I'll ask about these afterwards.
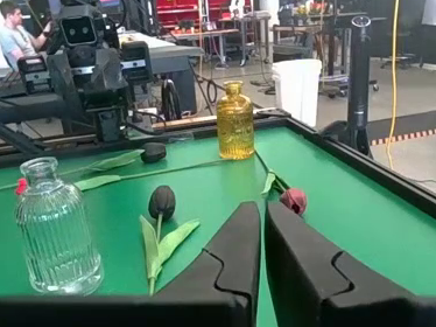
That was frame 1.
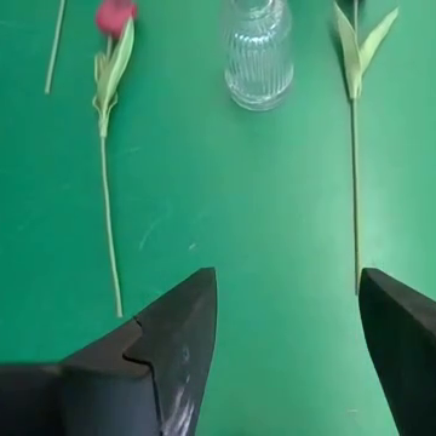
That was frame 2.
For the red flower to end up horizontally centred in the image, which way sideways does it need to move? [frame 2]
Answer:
right
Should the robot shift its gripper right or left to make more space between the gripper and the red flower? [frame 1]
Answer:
left
